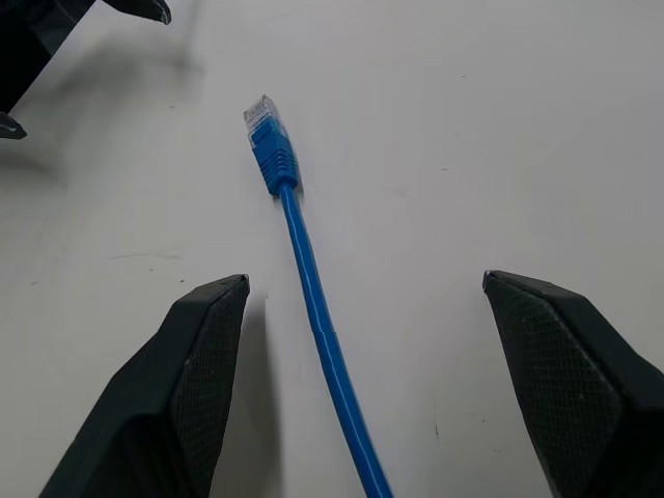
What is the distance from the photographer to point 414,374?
0.308 ft

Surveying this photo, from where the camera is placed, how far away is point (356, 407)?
9.0 cm

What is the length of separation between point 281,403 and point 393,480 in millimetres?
29

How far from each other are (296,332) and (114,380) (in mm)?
50

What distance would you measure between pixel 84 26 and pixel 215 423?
0.862 ft

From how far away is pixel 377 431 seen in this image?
0.087 m

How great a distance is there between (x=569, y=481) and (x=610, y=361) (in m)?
0.023

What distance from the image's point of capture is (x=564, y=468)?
0.068 meters

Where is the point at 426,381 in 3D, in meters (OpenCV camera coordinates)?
(0.023, 0.030, 0.093)

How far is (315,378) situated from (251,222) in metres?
0.056

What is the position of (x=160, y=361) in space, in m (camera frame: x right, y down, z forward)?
(-0.025, 0.017, 0.062)

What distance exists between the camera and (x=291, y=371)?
0.098 metres

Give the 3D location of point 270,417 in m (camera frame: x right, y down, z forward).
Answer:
(-0.013, 0.038, 0.092)

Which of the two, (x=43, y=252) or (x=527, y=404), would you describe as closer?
(x=527, y=404)

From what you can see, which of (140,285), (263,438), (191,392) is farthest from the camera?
(140,285)

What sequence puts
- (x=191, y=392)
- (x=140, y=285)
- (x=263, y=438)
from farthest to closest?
(x=140, y=285)
(x=263, y=438)
(x=191, y=392)

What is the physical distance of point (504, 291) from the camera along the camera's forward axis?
8.9cm

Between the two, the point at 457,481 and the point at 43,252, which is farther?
the point at 43,252

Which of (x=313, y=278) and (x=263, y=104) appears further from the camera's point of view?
(x=263, y=104)

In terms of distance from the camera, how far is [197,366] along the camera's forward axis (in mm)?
66

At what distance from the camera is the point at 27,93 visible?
0.663ft

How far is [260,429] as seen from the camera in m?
0.091

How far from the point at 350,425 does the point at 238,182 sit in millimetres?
90
